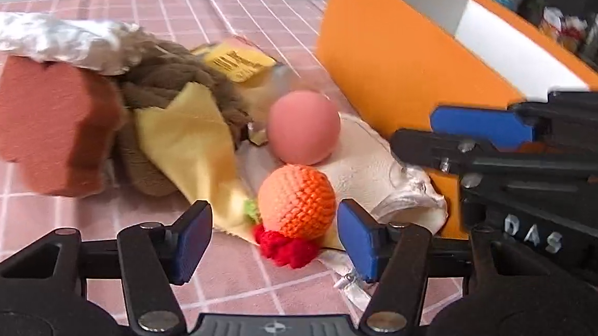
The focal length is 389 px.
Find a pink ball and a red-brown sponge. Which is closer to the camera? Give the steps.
Pink ball: pixel (302, 133), depth: about 25.0 cm
Red-brown sponge: pixel (51, 127), depth: about 18.3 cm
Compare the depths: 18.3 < 25.0
Answer: red-brown sponge
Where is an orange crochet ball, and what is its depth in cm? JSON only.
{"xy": [298, 201], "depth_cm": 18.4}
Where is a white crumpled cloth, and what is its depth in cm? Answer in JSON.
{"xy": [59, 37], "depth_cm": 17.8}
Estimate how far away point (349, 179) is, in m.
0.258
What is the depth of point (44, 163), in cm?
18.0
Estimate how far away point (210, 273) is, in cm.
19.6
